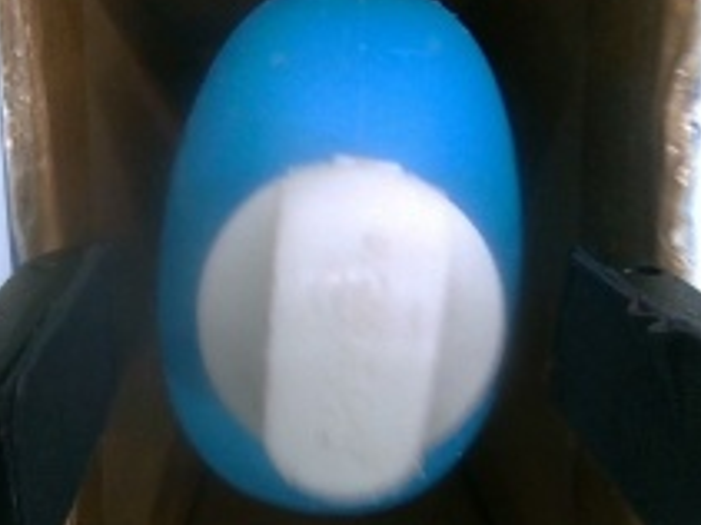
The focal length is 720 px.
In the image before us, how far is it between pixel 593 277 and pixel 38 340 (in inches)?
2.54

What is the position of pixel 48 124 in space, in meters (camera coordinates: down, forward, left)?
(-0.021, 0.102, 0.045)

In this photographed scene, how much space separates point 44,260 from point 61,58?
0.132ft

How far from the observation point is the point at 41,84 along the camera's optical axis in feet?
0.33

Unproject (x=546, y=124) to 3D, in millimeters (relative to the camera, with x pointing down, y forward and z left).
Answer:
(-27, 147, -38)

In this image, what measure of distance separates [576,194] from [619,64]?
0.92 inches

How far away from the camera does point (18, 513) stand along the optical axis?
0.06 metres

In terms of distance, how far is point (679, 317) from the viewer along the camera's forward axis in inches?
3.13

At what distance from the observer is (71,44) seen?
0.11 m

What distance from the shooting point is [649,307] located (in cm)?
8.3

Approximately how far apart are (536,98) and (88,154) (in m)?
0.09

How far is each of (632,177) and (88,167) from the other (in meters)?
0.09

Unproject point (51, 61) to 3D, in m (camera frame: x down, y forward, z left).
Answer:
(-0.031, 0.104, 0.046)

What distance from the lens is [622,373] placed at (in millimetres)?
86

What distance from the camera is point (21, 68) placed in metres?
0.10

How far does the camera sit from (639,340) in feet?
0.27

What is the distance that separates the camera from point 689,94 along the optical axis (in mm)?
108
